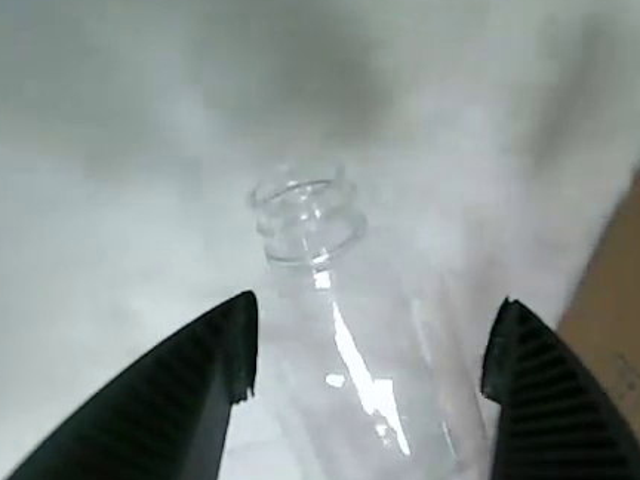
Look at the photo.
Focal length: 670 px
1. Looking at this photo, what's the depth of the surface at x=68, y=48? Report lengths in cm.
Approximately 13.2 centimetres.
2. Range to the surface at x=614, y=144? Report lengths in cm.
About 15.8 centimetres.
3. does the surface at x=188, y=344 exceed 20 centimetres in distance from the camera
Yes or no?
No.
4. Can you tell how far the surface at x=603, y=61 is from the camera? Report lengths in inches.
Roughly 5.9 inches.
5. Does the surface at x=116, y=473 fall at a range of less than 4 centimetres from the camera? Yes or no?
No.
